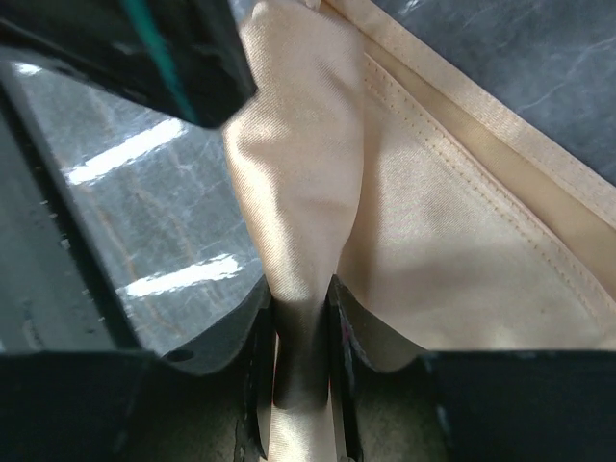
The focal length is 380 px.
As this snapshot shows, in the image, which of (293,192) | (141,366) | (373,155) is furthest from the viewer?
(373,155)

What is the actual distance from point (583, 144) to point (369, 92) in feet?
0.218

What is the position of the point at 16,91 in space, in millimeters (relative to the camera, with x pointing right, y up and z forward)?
(-147, 71, 190)

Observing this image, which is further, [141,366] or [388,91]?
[388,91]

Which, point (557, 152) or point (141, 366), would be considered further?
point (557, 152)

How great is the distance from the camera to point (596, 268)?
11.8cm

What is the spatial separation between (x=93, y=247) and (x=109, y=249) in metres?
0.012

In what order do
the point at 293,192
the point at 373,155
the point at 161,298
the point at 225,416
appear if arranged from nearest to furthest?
the point at 225,416 < the point at 293,192 < the point at 373,155 < the point at 161,298

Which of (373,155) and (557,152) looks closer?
(557,152)

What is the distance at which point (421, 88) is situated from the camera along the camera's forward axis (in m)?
0.121

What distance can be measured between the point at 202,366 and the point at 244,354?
1.3 centimetres

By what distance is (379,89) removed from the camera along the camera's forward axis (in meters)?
0.126

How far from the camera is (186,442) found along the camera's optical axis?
4.9 centimetres

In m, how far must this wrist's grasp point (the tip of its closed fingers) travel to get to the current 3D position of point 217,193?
0.054

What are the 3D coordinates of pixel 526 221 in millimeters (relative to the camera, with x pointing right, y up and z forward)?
(71, 3, 121)

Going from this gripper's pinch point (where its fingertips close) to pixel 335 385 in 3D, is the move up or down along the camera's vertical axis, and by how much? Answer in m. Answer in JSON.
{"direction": "down", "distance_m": 0.026}

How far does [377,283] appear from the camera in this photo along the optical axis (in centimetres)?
14.7

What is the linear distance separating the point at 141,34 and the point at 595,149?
12.2cm

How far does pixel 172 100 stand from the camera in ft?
0.201

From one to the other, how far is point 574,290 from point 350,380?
3.57 inches

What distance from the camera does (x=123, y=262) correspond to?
0.653ft

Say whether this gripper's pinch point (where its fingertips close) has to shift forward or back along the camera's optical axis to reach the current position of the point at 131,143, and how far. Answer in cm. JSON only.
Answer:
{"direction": "forward", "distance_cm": 2.3}

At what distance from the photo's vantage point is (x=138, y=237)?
18.9 centimetres

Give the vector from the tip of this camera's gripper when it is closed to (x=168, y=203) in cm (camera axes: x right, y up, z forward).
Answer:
(-6.2, 3.4, 2.6)

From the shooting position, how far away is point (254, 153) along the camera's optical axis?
10.8cm

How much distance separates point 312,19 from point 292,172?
4.7 cm

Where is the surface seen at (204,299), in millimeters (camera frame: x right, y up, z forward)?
(-50, -33, 185)
